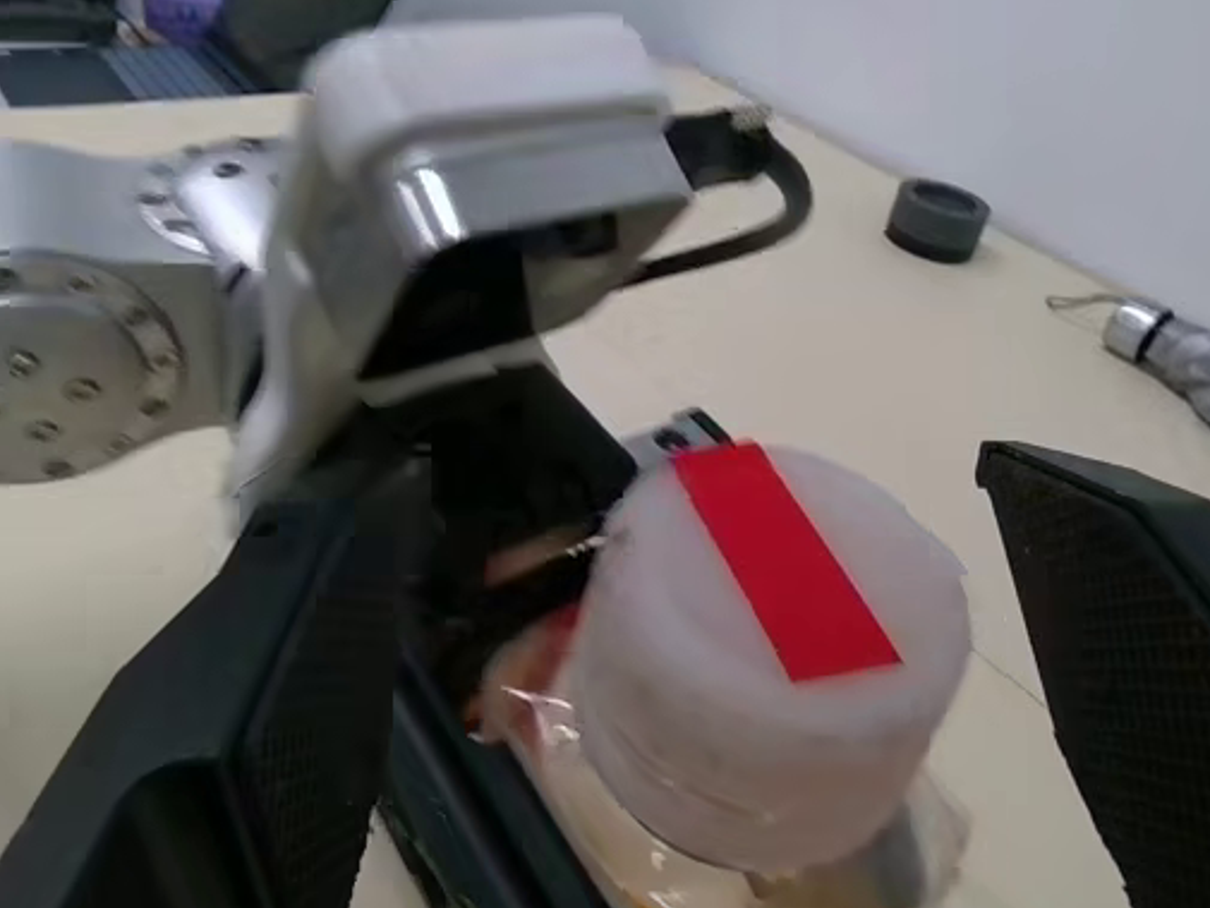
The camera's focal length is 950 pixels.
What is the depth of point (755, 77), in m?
0.86
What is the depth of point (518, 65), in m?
0.12
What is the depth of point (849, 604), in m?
0.10
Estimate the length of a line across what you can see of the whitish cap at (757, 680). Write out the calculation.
Actual span ~ 4.8 cm
Edges: (698, 857), (830, 464)
Apparent span = sqrt((830 - 698)**2 + (857 - 464)**2) = 415 px
